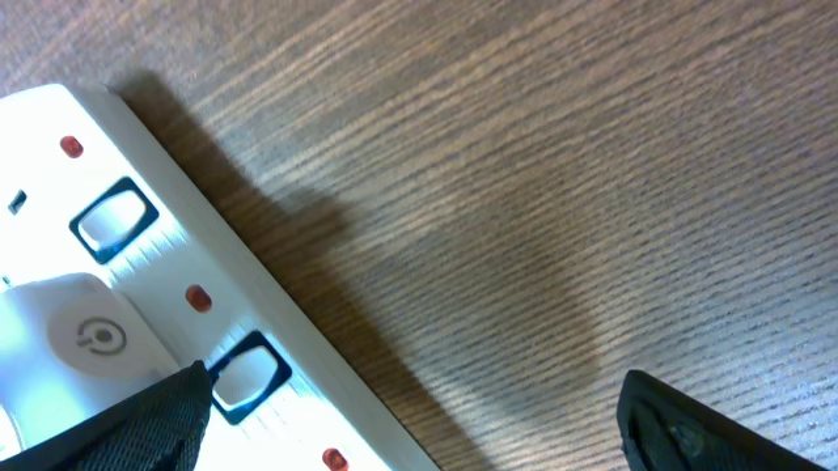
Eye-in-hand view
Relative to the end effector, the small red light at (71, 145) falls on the left.
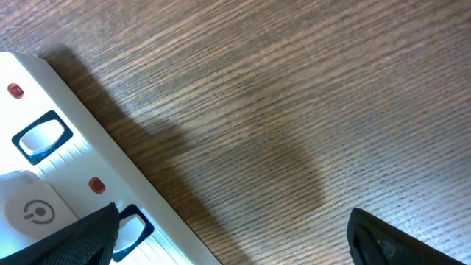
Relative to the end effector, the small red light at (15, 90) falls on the left.
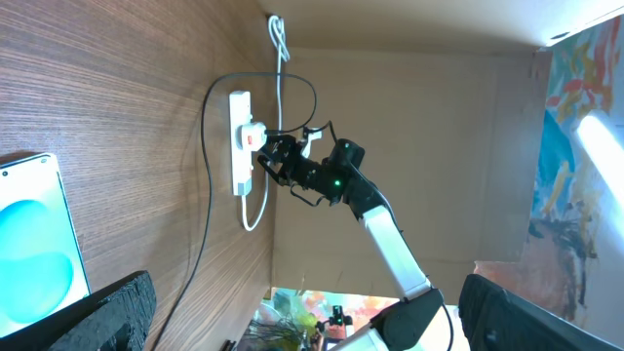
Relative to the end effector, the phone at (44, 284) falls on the left.
